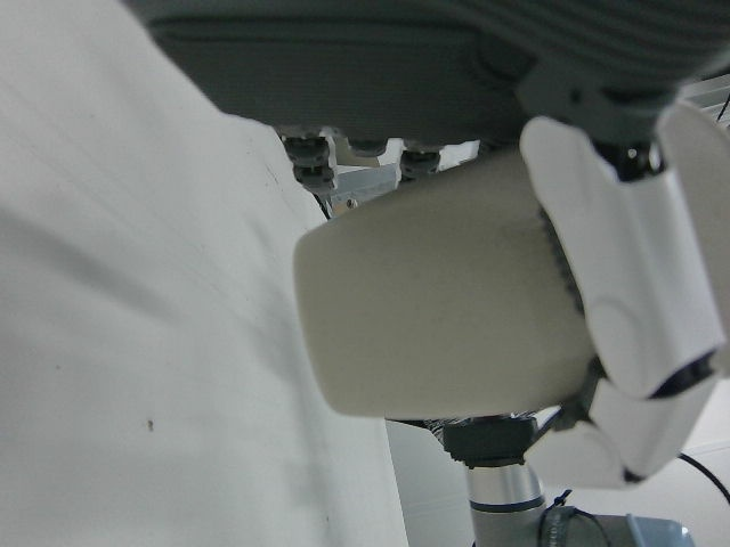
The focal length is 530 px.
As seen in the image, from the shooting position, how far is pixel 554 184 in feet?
0.269

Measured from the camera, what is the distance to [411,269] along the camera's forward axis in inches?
4.51

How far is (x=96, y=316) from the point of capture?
0.304 m

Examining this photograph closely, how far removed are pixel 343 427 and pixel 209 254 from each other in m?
0.447

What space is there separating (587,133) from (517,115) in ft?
0.060

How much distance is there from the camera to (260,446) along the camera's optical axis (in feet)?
1.594

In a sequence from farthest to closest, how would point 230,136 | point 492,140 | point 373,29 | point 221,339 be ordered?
point 230,136, point 221,339, point 492,140, point 373,29

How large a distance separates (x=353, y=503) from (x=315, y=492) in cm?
18.3

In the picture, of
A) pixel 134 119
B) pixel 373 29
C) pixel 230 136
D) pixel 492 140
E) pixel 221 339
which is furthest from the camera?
pixel 230 136

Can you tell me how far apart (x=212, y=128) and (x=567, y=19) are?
1.857 feet

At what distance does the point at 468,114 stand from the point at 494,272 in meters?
0.033

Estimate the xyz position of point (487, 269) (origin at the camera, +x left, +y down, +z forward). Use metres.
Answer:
(-0.025, 0.000, 0.109)

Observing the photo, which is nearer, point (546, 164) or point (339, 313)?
point (546, 164)

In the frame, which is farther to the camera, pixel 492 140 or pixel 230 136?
pixel 230 136

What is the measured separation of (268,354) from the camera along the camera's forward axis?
1.865 feet

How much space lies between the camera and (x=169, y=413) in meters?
0.353

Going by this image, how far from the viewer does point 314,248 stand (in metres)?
0.126

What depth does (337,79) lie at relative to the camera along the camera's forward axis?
84mm

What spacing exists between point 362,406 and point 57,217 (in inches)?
9.63

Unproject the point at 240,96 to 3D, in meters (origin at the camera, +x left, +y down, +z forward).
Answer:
(0.022, -0.030, 0.091)

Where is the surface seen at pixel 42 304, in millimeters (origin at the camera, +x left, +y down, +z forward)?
(163, 17, 265)

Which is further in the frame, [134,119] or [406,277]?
[134,119]

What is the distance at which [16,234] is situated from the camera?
25.9 cm
